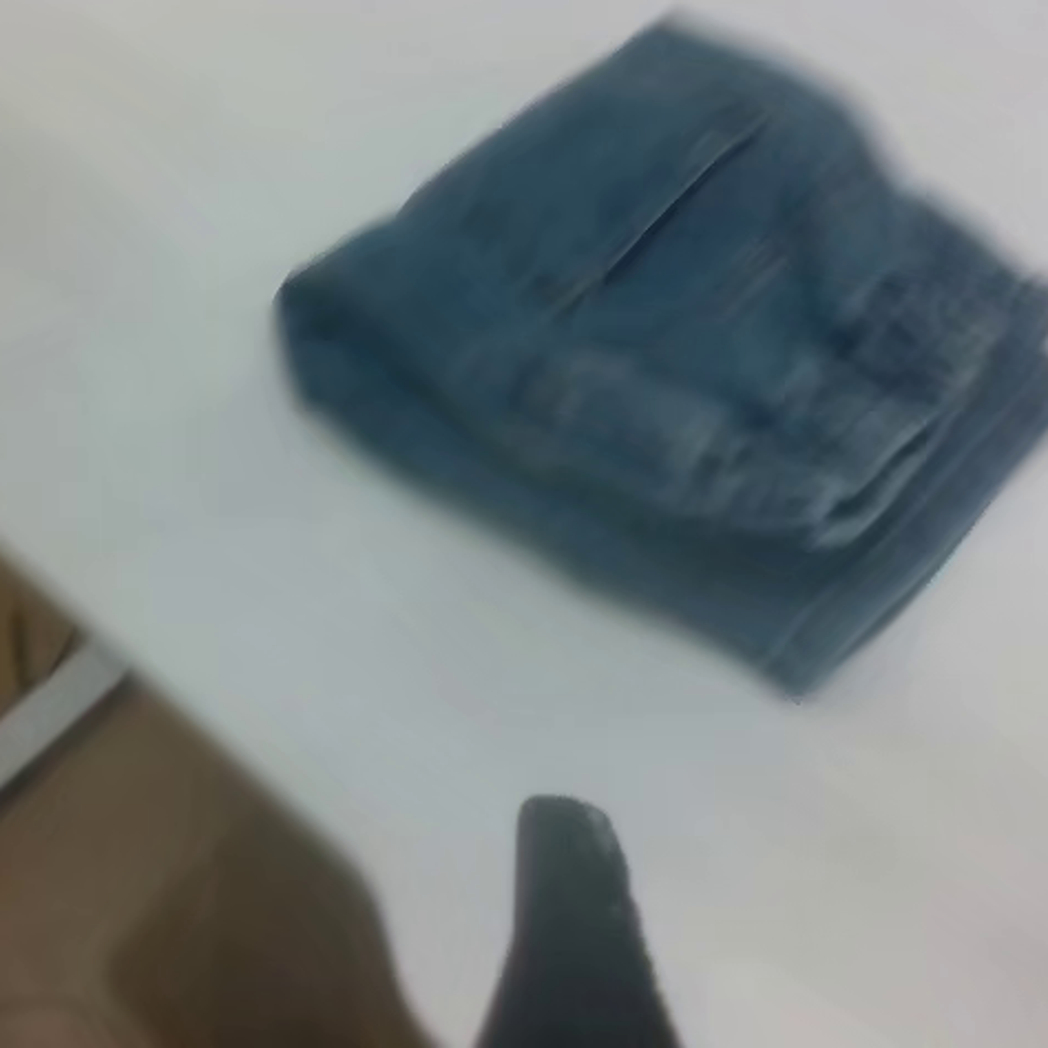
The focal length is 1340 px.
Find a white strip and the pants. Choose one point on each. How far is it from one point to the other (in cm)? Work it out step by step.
White strip: pixel (32, 728), depth ≈ 125.3 cm
Pants: pixel (693, 361), depth ≈ 52.2 cm
Gap across the image ≈ 49.5 cm
Depth gap = 125.3 - 52.2 = 73.1 cm
Distance = √(gap across the image² + depth gap²) = √(49.5² + 73.1²) = 88.3 cm
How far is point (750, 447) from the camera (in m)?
0.465
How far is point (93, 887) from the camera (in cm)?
117.2
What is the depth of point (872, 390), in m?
0.512
